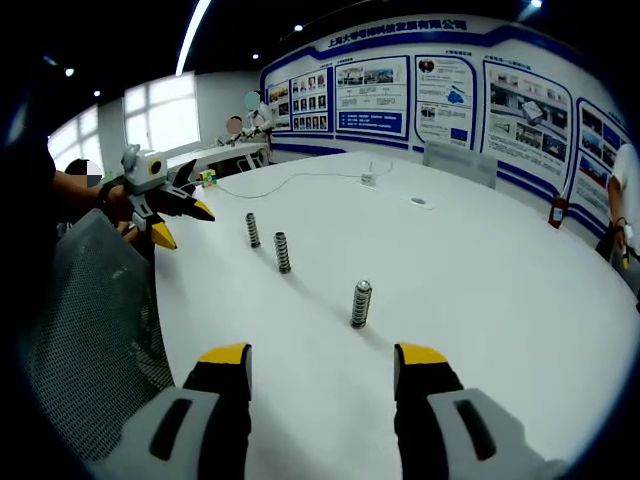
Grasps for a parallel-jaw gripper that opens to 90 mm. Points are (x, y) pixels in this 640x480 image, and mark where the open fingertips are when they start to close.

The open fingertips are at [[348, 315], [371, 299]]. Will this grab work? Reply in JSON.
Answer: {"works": true}

